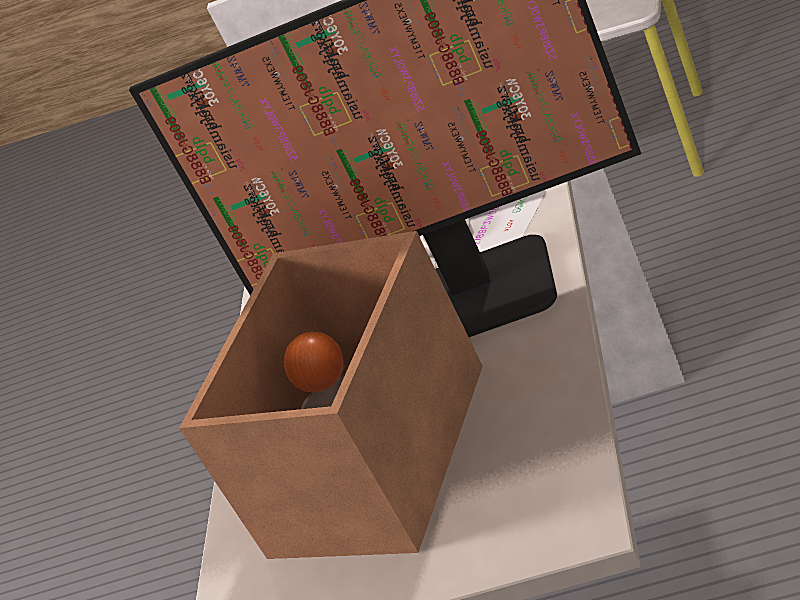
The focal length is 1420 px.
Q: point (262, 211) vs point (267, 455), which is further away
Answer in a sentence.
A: Point (262, 211) lies farther out.
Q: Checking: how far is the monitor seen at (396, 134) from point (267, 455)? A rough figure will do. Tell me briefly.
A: Roughly 0.5 metres.
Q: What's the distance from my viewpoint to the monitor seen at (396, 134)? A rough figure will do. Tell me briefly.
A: 1.8 metres, roughly.
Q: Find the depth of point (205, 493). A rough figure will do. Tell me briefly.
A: Somewhere near 3.3 metres.
